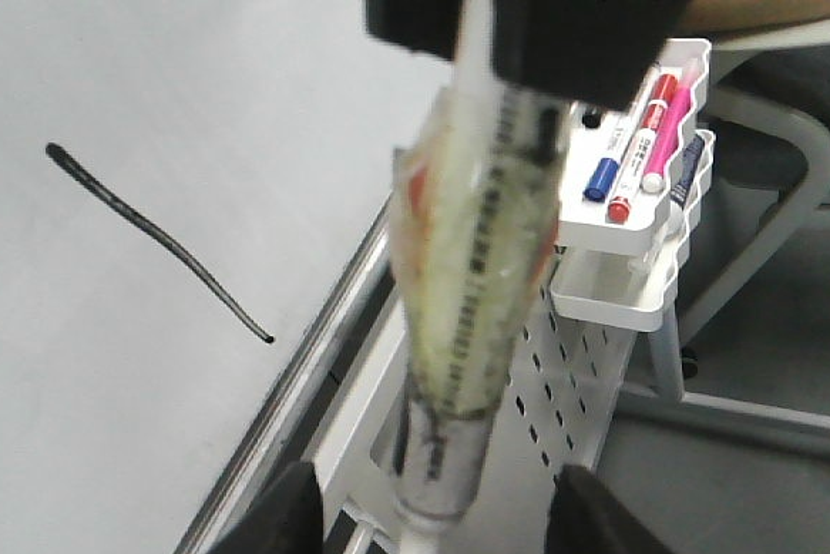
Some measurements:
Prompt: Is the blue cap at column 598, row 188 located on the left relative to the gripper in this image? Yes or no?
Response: No.

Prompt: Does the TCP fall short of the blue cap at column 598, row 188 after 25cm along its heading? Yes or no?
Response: Yes.

